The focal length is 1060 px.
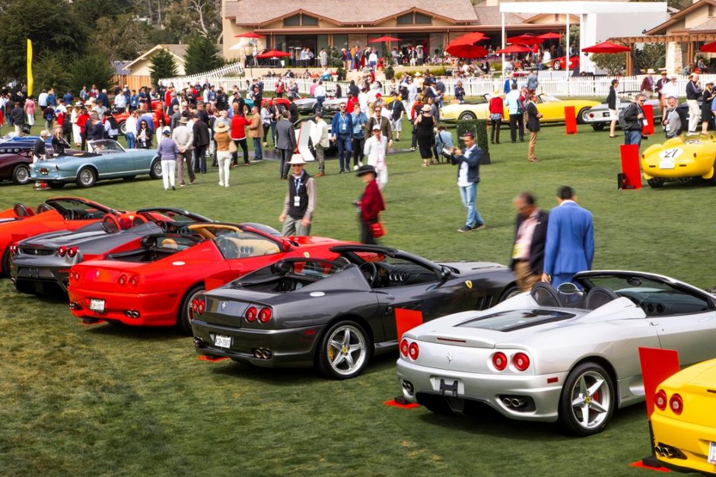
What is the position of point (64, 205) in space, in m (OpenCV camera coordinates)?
(-4.82, -0.54, 17.41)

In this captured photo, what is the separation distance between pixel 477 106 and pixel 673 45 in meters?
22.0

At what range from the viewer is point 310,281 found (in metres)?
10.9

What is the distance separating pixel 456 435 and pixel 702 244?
929cm

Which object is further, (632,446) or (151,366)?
(151,366)

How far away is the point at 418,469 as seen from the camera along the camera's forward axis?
7.90 metres

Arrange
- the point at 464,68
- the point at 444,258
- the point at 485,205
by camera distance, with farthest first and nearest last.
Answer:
1. the point at 464,68
2. the point at 485,205
3. the point at 444,258

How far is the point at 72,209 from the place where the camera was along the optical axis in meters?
17.3

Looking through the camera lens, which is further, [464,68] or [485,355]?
[464,68]

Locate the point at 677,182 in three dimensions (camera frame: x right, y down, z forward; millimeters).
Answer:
(6919, -1219, 23004)

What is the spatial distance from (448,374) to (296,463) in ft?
4.61

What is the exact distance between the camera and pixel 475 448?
835 cm

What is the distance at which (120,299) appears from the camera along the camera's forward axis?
40.4ft

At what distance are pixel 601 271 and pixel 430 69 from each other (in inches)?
2246

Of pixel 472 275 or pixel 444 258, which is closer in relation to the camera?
pixel 472 275

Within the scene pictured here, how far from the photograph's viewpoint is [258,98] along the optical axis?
4202 centimetres

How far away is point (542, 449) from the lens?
8233mm

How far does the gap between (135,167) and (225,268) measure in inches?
709

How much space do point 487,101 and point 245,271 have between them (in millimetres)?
26659

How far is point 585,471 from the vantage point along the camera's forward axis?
7660 mm

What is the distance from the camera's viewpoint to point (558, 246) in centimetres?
1122

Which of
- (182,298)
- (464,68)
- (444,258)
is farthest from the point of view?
(464,68)

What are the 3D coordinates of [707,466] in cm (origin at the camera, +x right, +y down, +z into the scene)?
(221, 144, 674)
